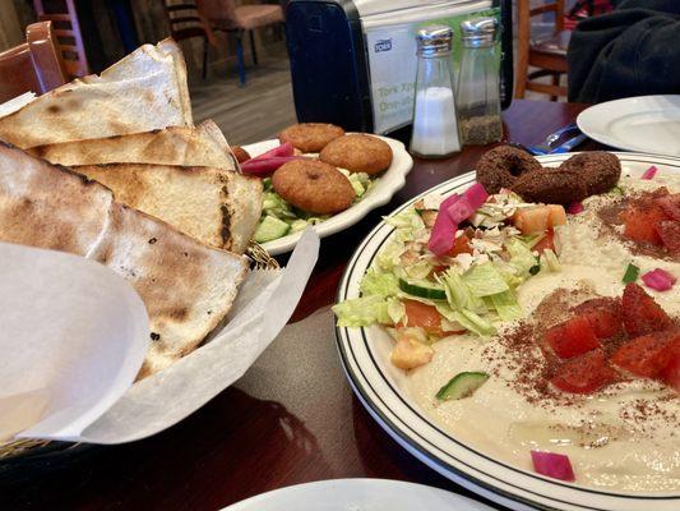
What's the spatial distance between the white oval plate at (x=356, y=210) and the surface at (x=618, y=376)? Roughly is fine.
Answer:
That's roughly 258 millimetres.
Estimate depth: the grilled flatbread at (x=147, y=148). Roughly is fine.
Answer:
About 613 millimetres.
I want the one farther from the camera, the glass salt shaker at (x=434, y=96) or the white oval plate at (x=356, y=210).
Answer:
The glass salt shaker is more distant.
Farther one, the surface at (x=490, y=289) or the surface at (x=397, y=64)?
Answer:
I think the surface at (x=397, y=64).
